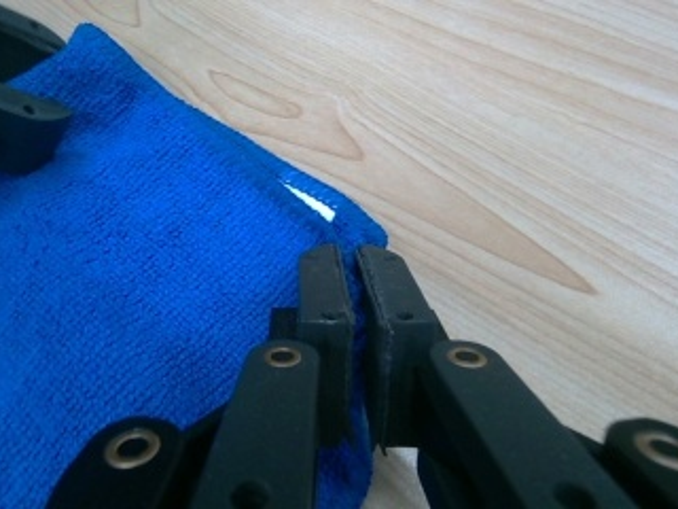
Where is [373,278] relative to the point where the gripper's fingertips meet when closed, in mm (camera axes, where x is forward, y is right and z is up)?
(-26, 6, 2)

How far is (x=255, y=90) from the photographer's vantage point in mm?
150

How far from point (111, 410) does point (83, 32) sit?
0.355 ft

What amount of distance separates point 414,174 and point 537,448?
96 millimetres

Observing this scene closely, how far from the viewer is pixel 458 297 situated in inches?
4.71

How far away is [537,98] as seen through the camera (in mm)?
154

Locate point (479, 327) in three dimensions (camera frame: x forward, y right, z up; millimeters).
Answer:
(117, 35, -18)

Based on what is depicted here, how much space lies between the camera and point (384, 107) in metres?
0.149

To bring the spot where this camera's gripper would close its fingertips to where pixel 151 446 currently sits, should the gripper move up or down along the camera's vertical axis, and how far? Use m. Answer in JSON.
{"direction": "down", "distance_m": 0.016}

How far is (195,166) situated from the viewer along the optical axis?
0.113m

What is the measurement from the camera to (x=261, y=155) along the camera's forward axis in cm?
12.6

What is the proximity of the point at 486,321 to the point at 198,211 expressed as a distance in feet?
0.246

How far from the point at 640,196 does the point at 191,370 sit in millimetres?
132

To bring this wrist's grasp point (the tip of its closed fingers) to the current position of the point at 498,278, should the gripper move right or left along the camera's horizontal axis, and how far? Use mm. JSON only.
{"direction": "right", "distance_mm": 41}

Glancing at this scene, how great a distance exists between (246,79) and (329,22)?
41 millimetres

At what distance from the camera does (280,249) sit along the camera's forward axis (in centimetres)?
10.0

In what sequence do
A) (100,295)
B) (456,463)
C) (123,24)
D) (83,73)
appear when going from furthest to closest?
(123,24), (83,73), (100,295), (456,463)

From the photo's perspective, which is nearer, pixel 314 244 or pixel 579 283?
pixel 314 244

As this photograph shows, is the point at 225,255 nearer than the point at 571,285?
Yes

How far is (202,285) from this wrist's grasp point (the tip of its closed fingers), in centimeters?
3.5

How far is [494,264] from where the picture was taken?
0.125 metres

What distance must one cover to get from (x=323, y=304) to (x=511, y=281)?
6.6 centimetres

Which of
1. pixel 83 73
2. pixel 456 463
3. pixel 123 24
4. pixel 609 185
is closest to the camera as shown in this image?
pixel 456 463

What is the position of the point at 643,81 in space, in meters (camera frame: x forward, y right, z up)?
(0.160, 0.101, 0.058)

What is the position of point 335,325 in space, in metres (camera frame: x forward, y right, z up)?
(0.073, -0.001, -0.011)

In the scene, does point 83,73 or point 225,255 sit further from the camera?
point 83,73

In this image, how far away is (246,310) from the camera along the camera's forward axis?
3.66 inches
